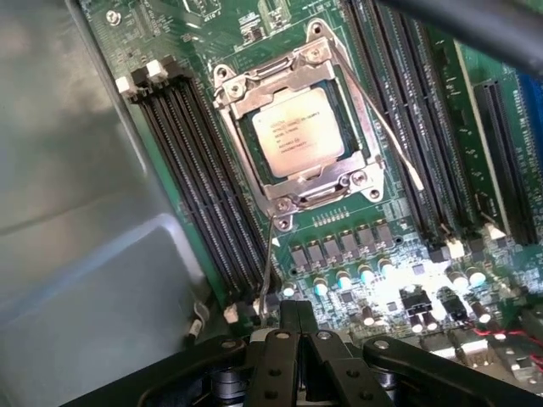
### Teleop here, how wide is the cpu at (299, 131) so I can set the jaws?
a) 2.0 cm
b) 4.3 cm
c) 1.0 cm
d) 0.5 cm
b

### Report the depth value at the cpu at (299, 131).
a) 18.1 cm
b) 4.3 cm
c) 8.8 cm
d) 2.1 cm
a

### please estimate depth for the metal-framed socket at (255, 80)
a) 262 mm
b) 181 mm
b

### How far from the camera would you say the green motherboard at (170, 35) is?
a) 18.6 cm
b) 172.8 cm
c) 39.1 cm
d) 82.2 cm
a

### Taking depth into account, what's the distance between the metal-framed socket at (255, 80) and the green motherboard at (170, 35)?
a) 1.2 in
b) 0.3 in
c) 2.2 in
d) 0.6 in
c

